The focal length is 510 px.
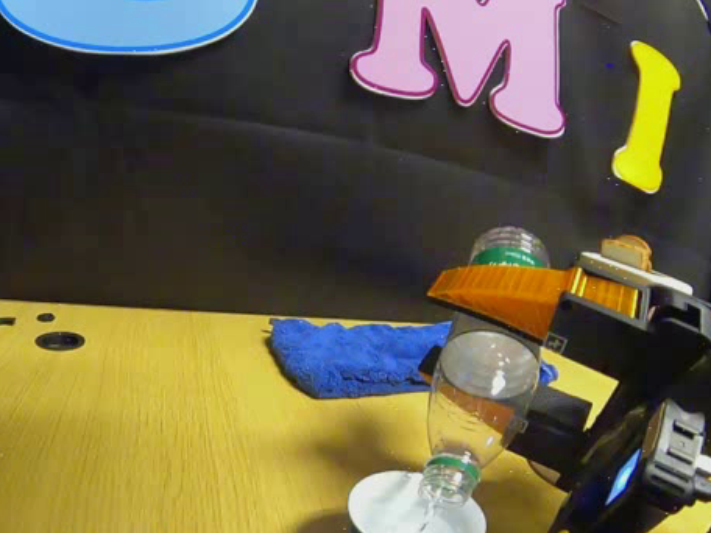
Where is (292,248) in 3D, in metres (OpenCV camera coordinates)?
(-0.079, -0.024, 0.615)

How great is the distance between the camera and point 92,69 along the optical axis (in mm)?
434

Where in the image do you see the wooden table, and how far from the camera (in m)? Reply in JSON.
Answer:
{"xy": [36, 451], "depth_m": 0.273}

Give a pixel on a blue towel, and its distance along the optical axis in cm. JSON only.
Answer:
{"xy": [356, 356], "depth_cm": 53.7}

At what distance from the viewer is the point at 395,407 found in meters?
0.489

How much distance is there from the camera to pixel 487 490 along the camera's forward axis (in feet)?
1.200

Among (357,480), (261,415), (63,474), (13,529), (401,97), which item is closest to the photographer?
(13,529)

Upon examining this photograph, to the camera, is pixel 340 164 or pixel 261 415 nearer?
pixel 261 415

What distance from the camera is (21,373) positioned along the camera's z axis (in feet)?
1.224

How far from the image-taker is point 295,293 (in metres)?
0.645

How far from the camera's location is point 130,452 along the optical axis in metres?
0.309

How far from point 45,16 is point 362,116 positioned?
14.62 inches

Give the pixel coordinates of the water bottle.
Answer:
(473, 401)

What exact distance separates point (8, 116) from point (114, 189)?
6.08 inches

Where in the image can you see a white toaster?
(622, 271)

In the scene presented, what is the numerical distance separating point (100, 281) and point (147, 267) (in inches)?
2.45

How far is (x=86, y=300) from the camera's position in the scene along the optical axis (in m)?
0.538

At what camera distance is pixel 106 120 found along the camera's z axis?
1.519ft

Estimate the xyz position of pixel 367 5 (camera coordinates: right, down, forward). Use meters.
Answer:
(0.058, -0.344, 0.528)

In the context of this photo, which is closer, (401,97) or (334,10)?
(334,10)

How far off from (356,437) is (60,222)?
1.362ft
